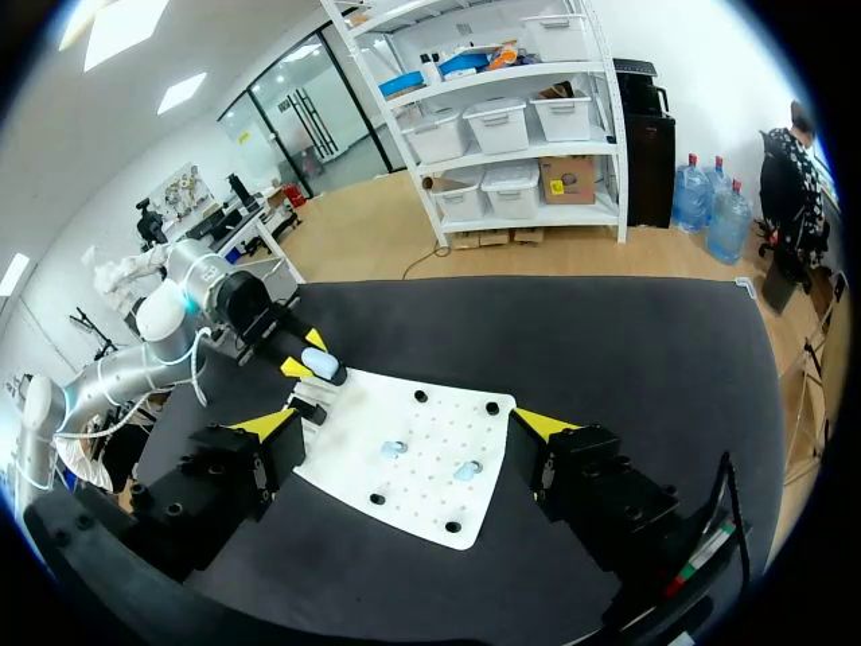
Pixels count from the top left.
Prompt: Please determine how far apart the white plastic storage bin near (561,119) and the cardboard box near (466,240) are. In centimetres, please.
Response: about 97.2 centimetres

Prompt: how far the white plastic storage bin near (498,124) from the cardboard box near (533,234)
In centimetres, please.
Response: about 68.6 centimetres

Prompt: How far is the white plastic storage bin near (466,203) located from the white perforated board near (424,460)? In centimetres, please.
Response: about 153.7 centimetres

